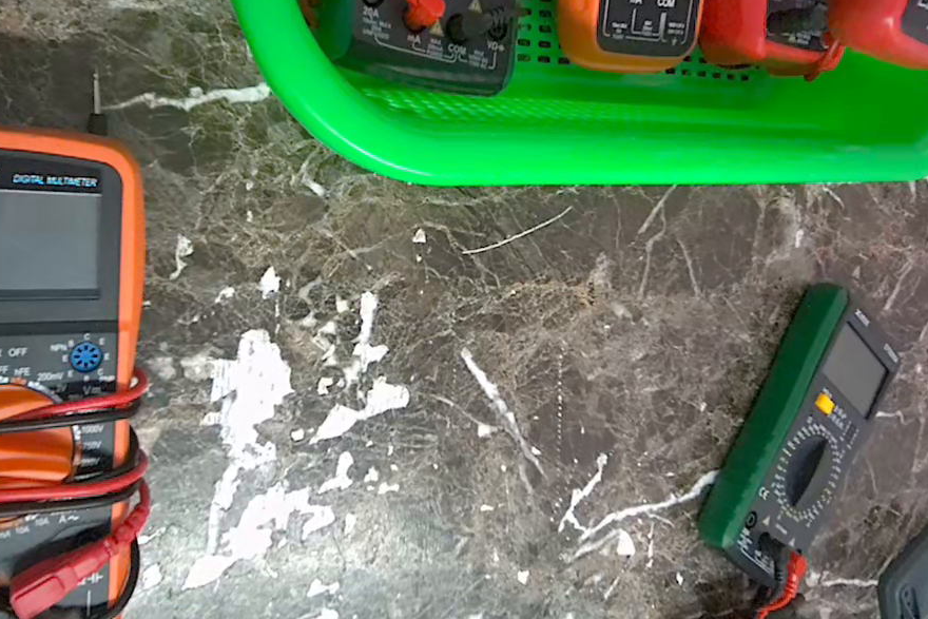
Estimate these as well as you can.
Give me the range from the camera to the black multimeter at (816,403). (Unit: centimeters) Approximately 42.7 cm.
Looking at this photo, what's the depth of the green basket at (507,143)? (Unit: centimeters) Approximately 22.3 cm.
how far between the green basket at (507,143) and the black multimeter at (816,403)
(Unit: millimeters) Approximately 316 mm.
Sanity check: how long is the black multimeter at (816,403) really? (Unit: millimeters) Approximately 165 mm.
